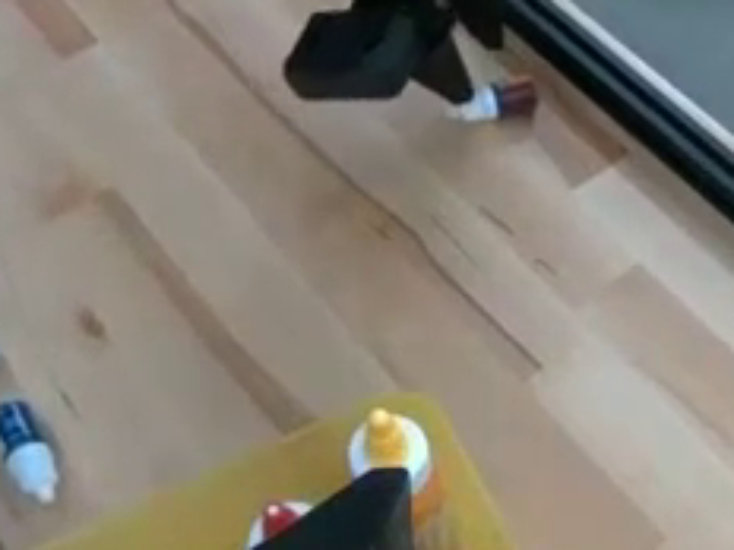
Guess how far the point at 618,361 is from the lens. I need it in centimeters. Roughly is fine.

Around 47cm.

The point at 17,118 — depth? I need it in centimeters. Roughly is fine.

Around 59cm.

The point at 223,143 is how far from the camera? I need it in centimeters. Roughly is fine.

Around 57cm.

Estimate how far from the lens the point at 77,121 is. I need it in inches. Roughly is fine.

Around 23in.

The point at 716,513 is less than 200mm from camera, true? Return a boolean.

False

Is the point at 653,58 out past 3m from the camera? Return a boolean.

False

